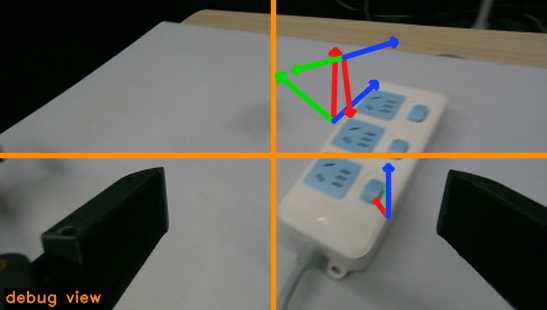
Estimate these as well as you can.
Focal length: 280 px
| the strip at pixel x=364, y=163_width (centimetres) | 7.1 |
